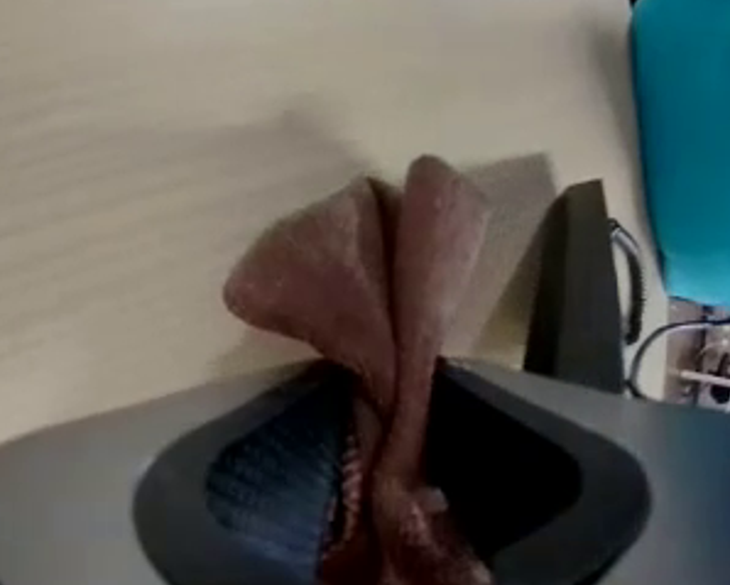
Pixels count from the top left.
the point at x=383, y=275 to the point at x=576, y=412 depth separation: 3.3 cm
estimated 3D distance, the point at x=349, y=490 to the point at x=439, y=265: 7.3 cm
dist the point at x=383, y=275 to the point at x=576, y=412: 6.0 cm
the point at x=373, y=458 distance from lens: 11.2 cm
Distance (the point at x=373, y=458, the point at x=395, y=451): 0.9 cm
